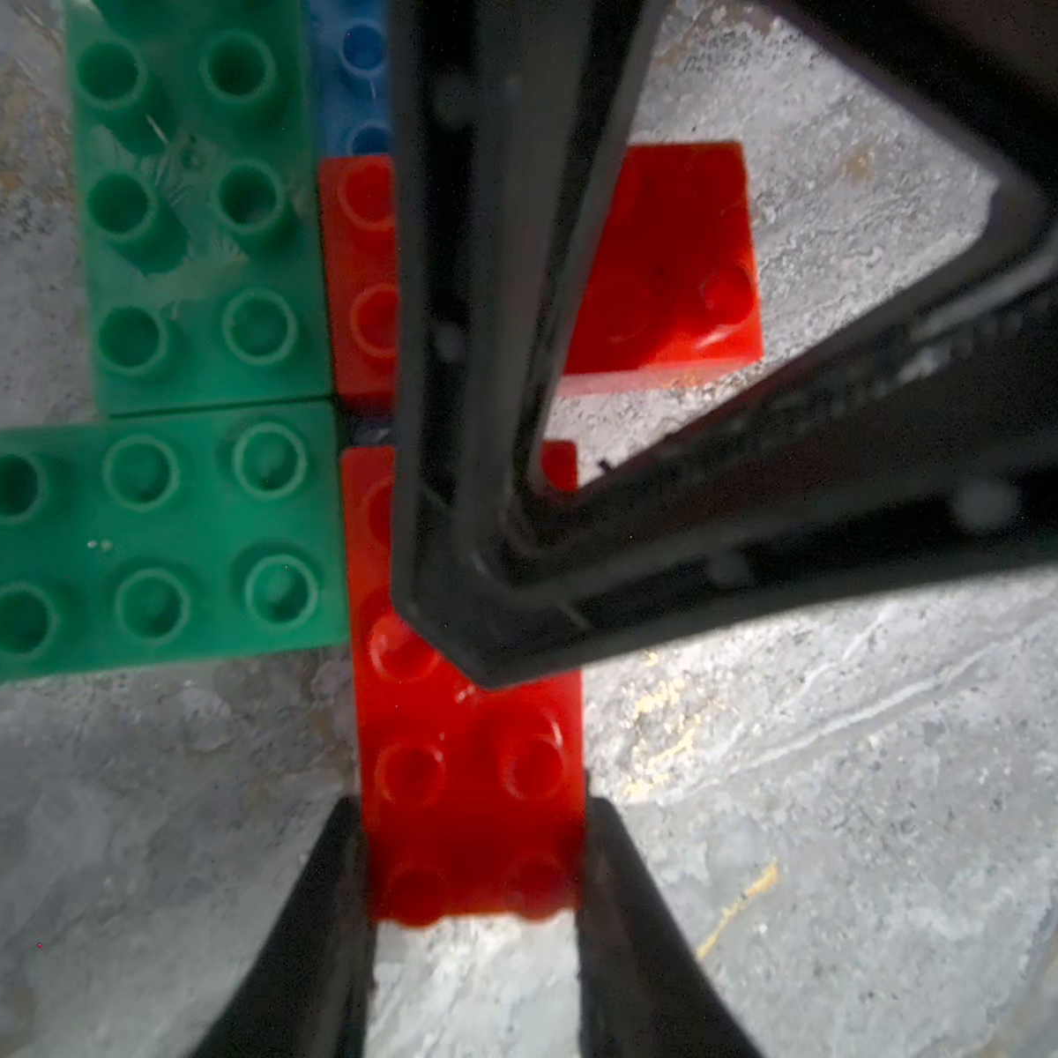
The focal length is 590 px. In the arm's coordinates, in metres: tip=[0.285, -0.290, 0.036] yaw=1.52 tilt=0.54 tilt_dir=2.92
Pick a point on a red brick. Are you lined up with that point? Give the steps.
Red brick: pixel (473, 753)
Going straight down, the gripper lands at: (467, 774)
Error right in the picture ≈ -0.003 m
Error up in the picture ≈ 0.017 m
Picture right, in the arm's axes = (cos(yaw), sin(yaw)) = (cos(1.52), sin(1.52)) = (0.051, 0.999)
Picture up, in the arm's axes = (-sin(yaw), cos(yaw)) = (-0.999, 0.051)
Move = error right × picture right + error up × picture up = -0.003 × (0.051, 0.999) + 0.017 × (-0.999, 0.051) = (-0.017, -0.002) m
Goal = tip + move = (0.285, -0.290) + (-0.017, -0.002) = (0.268, -0.292) m
Distance to move = √((-0.017)² + (-0.002)²) = 0.017 m
Lined up (within 0.02 m)? 0.017 < 0.02, so yes
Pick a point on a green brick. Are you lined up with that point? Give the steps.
Green brick: pixel (207, 202)
Going straight down, the gripper lands at: (467, 774)
Error right in the picture ≈ -0.041 m
Error up in the picture ≈ 0.090 m
Picture right, in the arm's axes = (cos(yaw), sin(yaw)) = (cos(1.52), sin(1.52)) = (0.051, 0.999)
Picture up, in the arm's axes = (-sin(yaw), cos(yaw)) = (-0.999, 0.051)
Move = error right × picture right + error up × picture up = -0.041 × (0.051, 0.999) + 0.090 × (-0.999, 0.051) = (-0.092, -0.036) m
Goal = tip + move = (0.285, -0.290) + (-0.092, -0.036) = (0.193, -0.326) m
Distance to move = √((-0.092)² + (-0.036)²) = 0.099 m
Lined up (within 0.02 m)? 0.099 ≥ 0.02, so no
